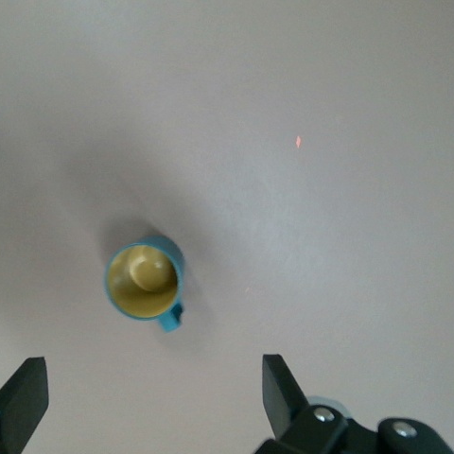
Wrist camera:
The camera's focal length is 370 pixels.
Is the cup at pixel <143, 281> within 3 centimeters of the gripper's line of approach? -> no
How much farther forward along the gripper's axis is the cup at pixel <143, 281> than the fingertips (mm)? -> 304 millimeters
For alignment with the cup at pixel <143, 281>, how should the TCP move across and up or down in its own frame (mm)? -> left by 32 millimeters / down by 44 millimeters
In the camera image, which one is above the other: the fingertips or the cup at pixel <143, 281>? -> the cup at pixel <143, 281>
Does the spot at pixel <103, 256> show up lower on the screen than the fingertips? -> no
